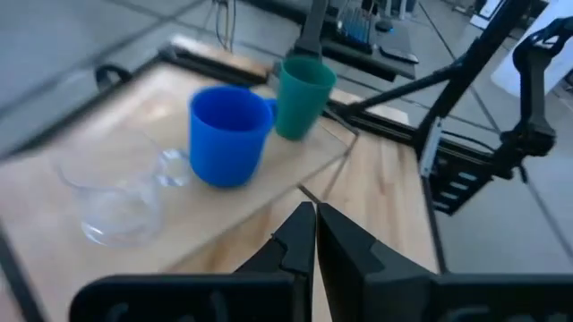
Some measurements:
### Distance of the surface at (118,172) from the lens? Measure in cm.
I'd estimate 43.3 centimeters.

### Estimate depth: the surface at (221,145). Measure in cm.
Estimated at 35.6 centimeters.

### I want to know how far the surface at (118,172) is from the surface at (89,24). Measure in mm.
Looks like 2933 millimeters.

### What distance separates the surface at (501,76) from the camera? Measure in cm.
The depth is 373.1 centimeters.

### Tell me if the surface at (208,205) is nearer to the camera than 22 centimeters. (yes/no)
no

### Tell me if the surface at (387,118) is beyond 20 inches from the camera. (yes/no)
yes

